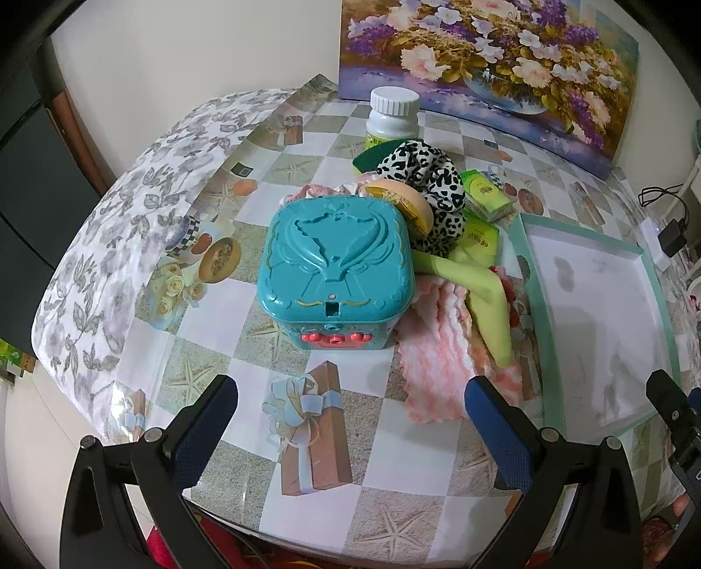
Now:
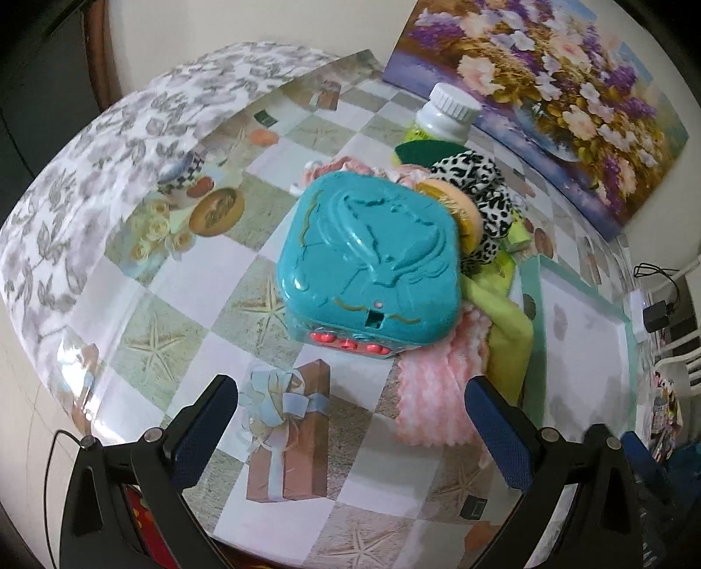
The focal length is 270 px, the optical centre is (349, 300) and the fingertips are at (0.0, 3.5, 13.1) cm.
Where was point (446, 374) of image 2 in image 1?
[446, 350]
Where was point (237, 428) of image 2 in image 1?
[267, 433]
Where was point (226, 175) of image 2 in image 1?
[220, 228]
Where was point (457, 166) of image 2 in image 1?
[396, 161]
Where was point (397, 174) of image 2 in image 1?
[355, 185]
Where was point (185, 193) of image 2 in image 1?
[191, 252]
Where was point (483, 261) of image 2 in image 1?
[451, 236]
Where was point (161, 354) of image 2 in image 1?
[196, 385]
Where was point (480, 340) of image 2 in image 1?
[458, 308]
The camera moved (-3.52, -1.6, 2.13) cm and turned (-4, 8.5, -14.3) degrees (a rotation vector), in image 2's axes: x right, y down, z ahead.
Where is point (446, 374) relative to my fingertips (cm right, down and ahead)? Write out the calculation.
Same point in image 1: (446, 350)
Lens distortion: small
Corrected for the turn = (446, 350) rotated by (4, -8.5, 14.3) degrees = (390, 346)
Shift in x = 390 - 446 = -56 px
Pixels from centre = 390 - 349 = 41 px
Depth = (focal length × move right - pixels from centre × move ahead) / shift = (270 × (-3.52) - 41 × 2.13) / (-56) = (-950.4 - 87.33) / (-56) = -1037.73 / (-56) = 18.5 cm
Right of the camera ≈ 7.2 cm
Down from the camera ≈ 5.5 cm
Offset = (right, down, depth) - fingertips = (7.2, 5.5, 18.5) - (0.0, 3.5, 13.1) = (7.2, 2.0, 5.4) cm
Between the fingers? no
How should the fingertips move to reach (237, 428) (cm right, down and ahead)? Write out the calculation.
Same point in image 1: (267, 433)
Lens distortion: large, but it mostly cancels out here
Corrected for the turn = (267, 433) rotated by (4, -8.5, 14.3) degrees = (194, 388)
Shift in x = 194 - 237 = -43 px
Pixels from centre = 194 - 349 = -155 px
Depth = (focal length × move right - pixels from centre × move ahead) / shift = (270 × (-3.52) - (-155) × 2.13) / (-43) = (-950.4 - (-330.15)) / (-43) = -620.25 / (-43) = 14.4 cm
Right of the camera ≈ -7.0 cm
Down from the camera ≈ 8.0 cm
Offset = (right, down, depth) - fingertips = (-7.0, 8.0, 14.4) - (0.0, 3.5, 13.1) = (-7.0, 4.5, 1.3) cm
Between the fingers? no
